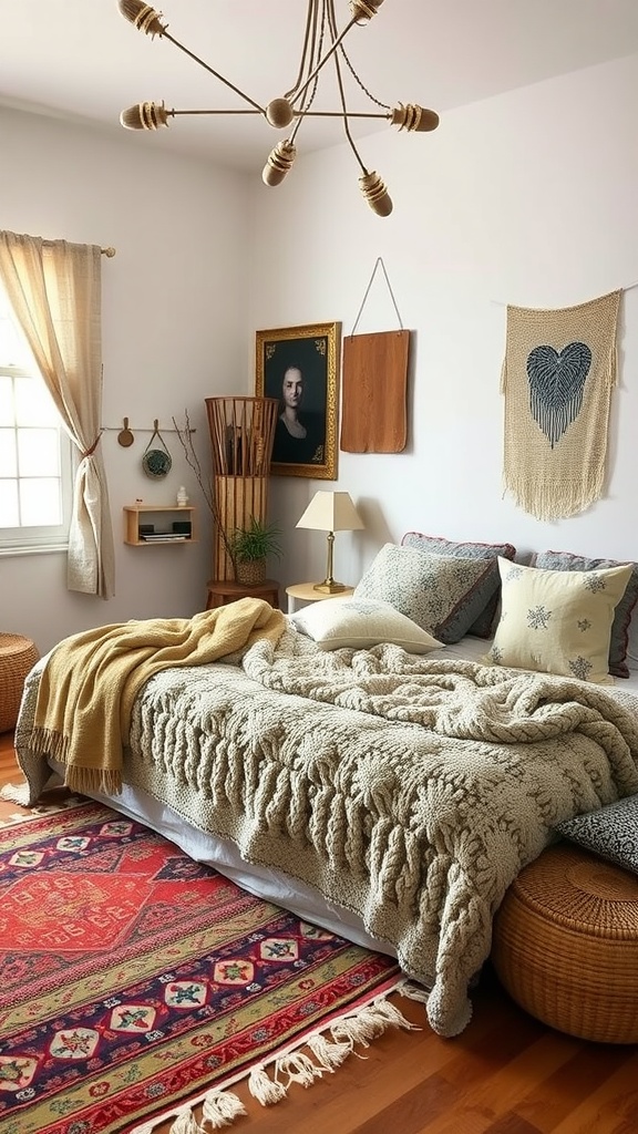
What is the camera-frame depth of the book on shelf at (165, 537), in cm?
484.0
